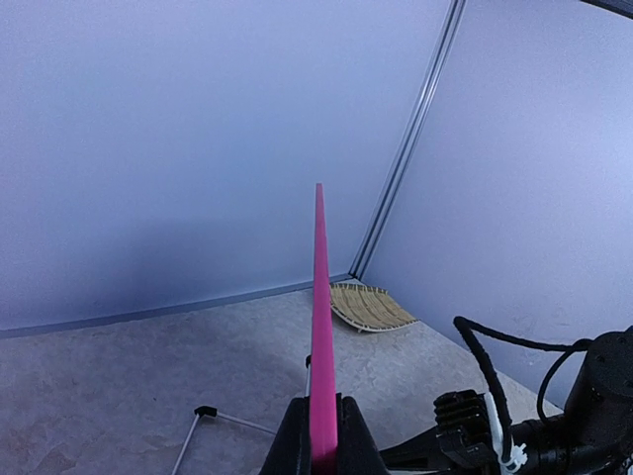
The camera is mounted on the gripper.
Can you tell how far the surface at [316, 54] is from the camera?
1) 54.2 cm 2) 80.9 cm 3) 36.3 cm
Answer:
1
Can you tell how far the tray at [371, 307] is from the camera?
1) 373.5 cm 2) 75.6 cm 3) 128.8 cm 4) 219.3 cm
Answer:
2
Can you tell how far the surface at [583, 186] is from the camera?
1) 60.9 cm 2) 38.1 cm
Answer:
1
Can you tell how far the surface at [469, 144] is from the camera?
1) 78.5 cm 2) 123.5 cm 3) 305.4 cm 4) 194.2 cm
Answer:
1
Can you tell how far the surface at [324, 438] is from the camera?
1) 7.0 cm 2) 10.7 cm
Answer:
1
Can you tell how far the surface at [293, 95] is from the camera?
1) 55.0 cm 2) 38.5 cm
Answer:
1
